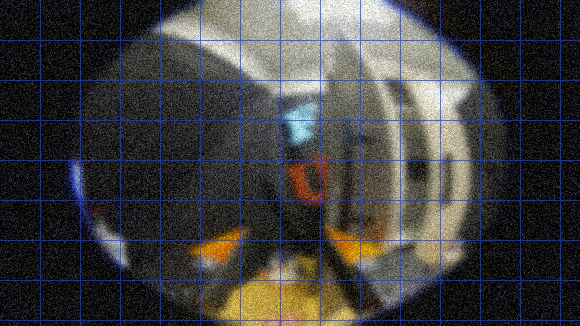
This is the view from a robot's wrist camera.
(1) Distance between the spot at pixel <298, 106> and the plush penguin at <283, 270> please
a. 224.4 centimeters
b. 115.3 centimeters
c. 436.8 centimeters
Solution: b
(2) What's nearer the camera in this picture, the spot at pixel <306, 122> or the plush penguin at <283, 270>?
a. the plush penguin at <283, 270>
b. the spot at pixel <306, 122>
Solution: a
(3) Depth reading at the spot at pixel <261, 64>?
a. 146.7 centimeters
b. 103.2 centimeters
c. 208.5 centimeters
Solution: a
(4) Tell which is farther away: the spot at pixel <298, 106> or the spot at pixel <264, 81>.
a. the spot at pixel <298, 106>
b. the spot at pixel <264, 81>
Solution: b
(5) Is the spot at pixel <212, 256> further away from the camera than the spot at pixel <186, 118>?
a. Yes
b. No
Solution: b
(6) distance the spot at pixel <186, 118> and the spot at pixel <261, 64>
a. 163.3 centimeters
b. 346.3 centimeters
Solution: a
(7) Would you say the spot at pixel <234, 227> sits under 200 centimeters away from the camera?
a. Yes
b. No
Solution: a
